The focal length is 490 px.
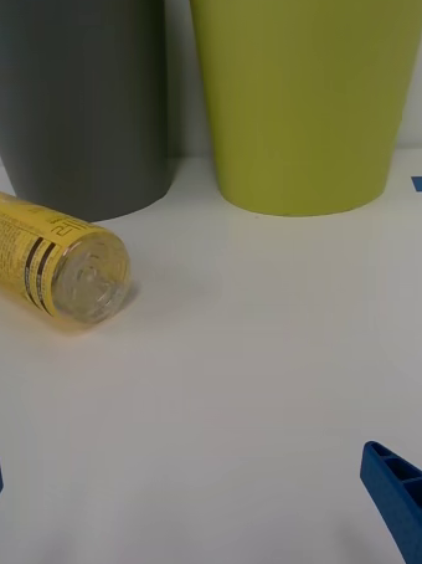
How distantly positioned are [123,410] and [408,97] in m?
0.454

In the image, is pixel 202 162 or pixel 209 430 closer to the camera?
pixel 209 430

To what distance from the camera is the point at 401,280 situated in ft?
1.097

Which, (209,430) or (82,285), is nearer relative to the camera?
(209,430)

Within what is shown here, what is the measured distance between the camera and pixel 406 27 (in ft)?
1.185

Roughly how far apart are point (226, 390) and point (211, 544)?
8.6 cm

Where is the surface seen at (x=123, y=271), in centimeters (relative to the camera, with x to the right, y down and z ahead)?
(-5.7, -0.7, 31.6)

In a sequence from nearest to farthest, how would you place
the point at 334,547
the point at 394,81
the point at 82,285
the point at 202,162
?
the point at 334,547, the point at 82,285, the point at 394,81, the point at 202,162

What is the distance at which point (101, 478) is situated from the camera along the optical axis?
0.693 ft

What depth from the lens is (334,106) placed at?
37.4 cm

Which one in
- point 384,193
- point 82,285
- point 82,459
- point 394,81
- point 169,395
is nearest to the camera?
point 82,459

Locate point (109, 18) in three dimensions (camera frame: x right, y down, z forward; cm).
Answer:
(-7.5, -19.5, 37.1)

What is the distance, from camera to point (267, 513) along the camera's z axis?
0.193 meters

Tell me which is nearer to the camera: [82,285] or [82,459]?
[82,459]

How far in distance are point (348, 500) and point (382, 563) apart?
0.027m

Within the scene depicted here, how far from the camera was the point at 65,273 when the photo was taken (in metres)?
0.279

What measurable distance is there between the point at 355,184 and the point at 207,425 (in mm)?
267

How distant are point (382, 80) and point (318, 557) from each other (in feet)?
1.082

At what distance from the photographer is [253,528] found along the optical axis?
0.616 ft

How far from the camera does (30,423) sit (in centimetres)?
24.3

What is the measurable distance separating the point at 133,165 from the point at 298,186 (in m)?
0.147

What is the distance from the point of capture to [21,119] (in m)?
0.399

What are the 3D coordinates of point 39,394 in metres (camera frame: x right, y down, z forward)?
(-0.095, 0.062, 0.260)
